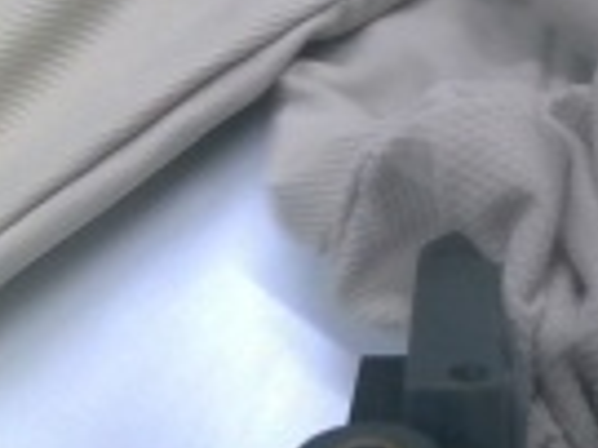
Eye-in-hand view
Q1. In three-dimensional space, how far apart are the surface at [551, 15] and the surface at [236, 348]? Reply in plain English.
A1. Roughly 66 millimeters in a straight line.

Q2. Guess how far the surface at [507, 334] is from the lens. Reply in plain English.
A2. It's about 84 millimeters away.

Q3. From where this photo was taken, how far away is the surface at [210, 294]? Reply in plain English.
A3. Estimated at 147 millimeters.

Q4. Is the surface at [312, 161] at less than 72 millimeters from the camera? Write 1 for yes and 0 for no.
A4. 0

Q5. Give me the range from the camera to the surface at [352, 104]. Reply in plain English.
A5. Close to 146 millimeters.

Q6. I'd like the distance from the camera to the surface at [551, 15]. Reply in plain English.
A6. 137 millimeters.

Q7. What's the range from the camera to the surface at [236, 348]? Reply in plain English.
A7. Estimated at 142 millimeters.

